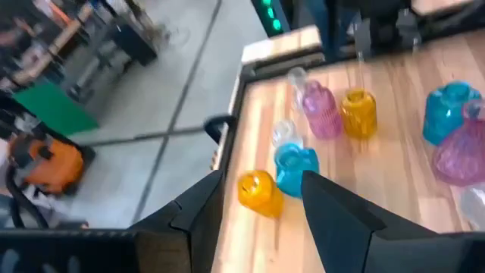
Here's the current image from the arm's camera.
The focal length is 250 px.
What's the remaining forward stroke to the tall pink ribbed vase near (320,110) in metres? 0.362 m
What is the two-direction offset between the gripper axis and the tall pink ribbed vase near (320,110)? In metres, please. Right: 0.135 m / down: 0.054 m
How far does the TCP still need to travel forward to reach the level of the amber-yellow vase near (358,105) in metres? 0.325 m
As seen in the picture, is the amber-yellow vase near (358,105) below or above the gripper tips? Above
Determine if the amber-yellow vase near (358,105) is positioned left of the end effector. No
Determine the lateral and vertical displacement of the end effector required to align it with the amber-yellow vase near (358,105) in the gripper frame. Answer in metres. Right: 0.188 m / down: 0.037 m
